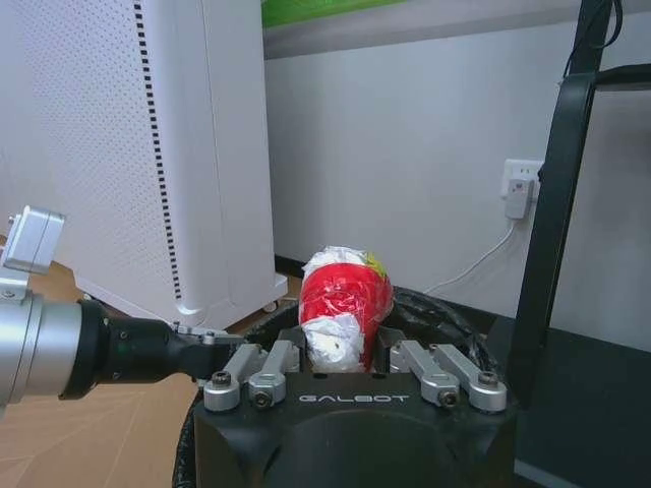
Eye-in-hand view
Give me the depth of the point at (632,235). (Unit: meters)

The depth is 0.767 m.

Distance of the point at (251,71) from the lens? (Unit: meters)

The point at (251,71) sits about 0.871 m away.

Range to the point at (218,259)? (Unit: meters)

Close to 0.890 m.

